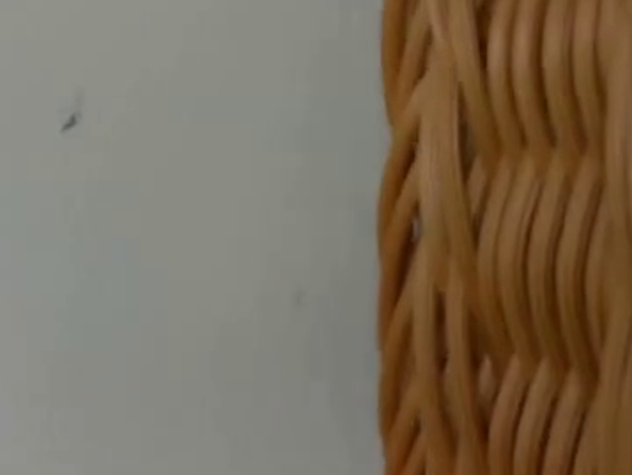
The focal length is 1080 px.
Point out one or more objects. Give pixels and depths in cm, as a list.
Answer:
- basket (579,247): 12.1 cm

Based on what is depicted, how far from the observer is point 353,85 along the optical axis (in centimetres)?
17.5

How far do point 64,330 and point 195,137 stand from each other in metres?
0.035

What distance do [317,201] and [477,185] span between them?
40mm

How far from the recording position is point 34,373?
0.487 ft

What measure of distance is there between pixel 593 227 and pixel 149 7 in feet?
0.235

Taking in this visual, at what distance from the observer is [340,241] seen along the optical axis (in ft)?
0.573

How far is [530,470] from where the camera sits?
128 mm

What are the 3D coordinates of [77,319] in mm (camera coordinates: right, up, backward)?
(-34, -12, -152)

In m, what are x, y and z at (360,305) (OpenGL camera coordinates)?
(0.007, -0.011, -0.177)

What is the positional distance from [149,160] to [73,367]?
0.105ft

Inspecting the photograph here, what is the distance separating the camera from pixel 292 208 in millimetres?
170

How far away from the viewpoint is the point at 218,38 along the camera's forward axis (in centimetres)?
16.3

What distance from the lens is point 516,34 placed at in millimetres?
129

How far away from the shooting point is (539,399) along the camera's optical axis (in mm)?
128
